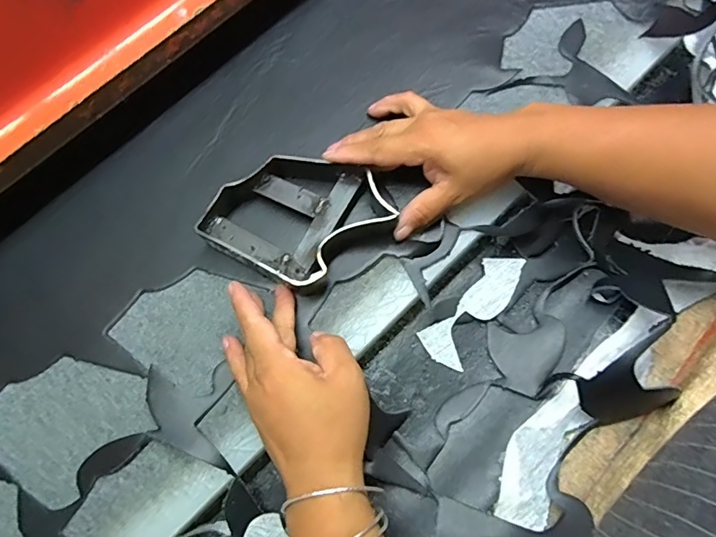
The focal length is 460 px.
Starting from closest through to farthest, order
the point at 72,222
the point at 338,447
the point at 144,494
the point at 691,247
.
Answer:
1. the point at 338,447
2. the point at 144,494
3. the point at 691,247
4. the point at 72,222

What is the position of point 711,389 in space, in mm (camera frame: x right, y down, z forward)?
(252, 86, 336)

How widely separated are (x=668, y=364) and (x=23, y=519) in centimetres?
49.6

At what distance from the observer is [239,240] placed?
36.8 cm

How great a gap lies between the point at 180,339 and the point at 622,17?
0.501 meters

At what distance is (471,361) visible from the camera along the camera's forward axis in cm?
38.9

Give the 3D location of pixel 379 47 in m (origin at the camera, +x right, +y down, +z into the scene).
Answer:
(0.020, -0.212, 0.446)

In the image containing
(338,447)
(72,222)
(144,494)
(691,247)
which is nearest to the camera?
(338,447)

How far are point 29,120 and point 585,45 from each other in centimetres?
48.0

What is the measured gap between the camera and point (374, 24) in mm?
452

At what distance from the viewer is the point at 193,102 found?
17.24 inches

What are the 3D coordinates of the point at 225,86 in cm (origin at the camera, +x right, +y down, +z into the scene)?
(-12.4, -17.0, 43.3)

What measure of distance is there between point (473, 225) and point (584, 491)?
216 mm

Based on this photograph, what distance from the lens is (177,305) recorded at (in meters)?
0.372

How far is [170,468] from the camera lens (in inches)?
13.31

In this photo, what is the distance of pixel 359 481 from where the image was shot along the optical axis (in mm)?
280

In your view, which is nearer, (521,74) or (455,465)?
(455,465)

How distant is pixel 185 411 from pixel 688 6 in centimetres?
57.3

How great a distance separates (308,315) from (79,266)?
210 millimetres

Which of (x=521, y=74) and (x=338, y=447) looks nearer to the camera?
(x=338, y=447)

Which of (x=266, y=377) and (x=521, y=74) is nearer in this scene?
(x=266, y=377)

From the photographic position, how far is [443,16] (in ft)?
1.506

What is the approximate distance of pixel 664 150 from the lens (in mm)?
319
